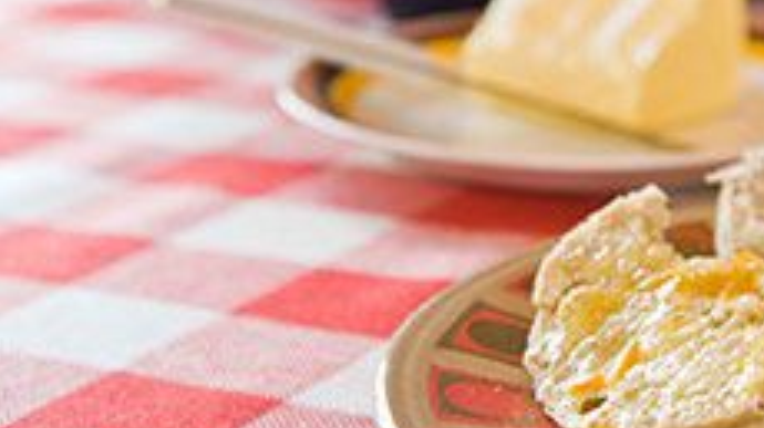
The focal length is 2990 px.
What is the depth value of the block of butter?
Looks like 83.6 centimeters.
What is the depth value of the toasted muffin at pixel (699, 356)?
Looks like 58.9 centimeters.
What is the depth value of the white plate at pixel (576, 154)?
Looks like 79.6 centimeters.
